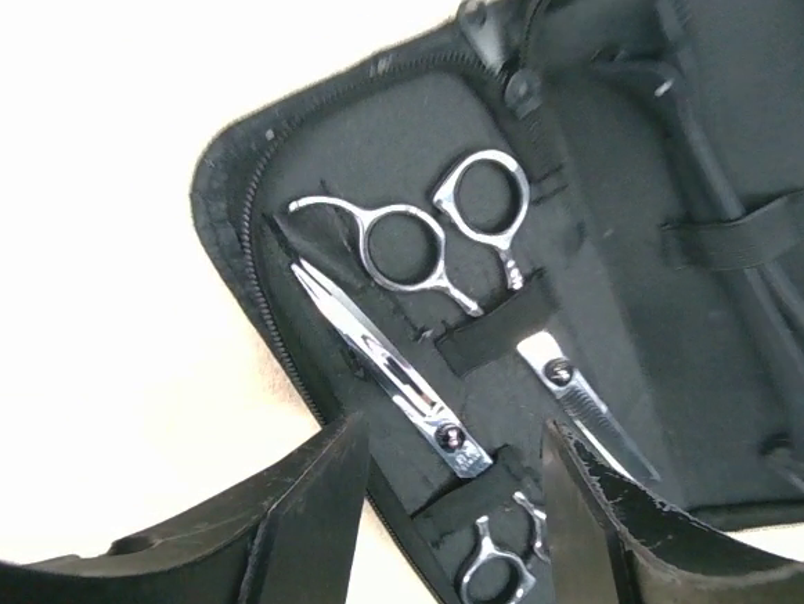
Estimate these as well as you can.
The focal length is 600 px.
The Euclidean distance from the gripper fingertips to the scissors near 417,399 is 4 cm.
The Euclidean distance from the gripper fingertips to the black zip case near 689,111 is 11 cm.
